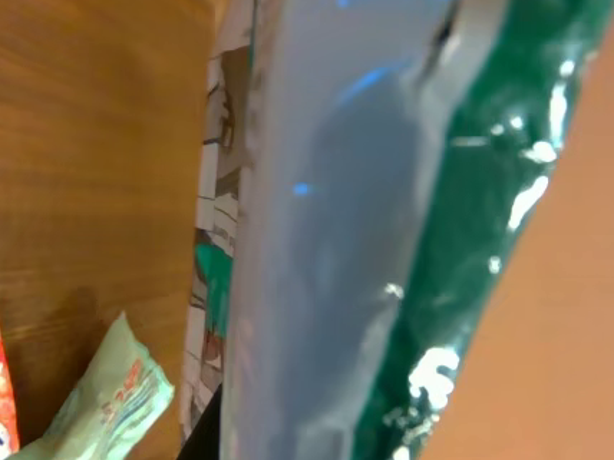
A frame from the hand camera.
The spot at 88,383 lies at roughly 25 cm from the camera.
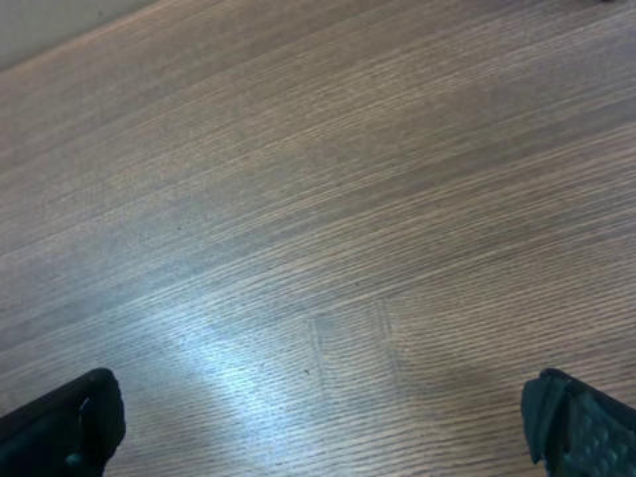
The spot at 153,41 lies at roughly 33 cm from the camera.
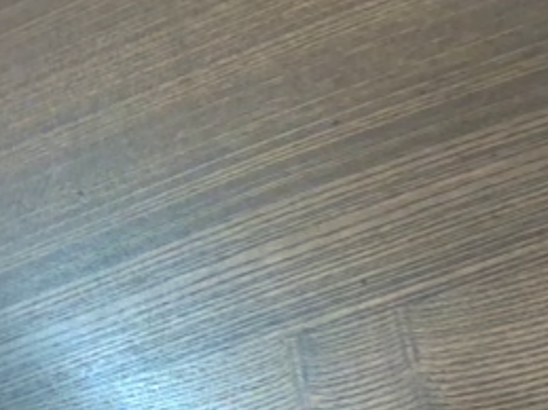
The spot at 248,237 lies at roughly 24 cm from the camera.
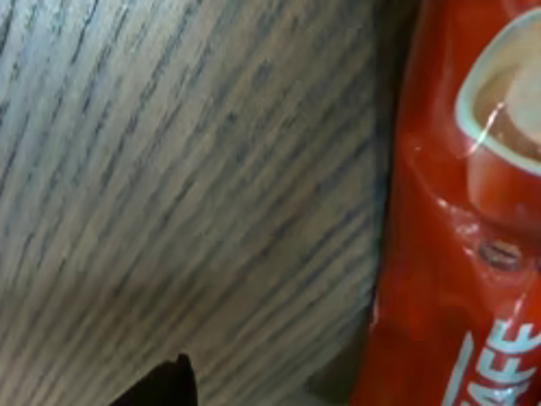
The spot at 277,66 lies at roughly 8 cm from the camera.
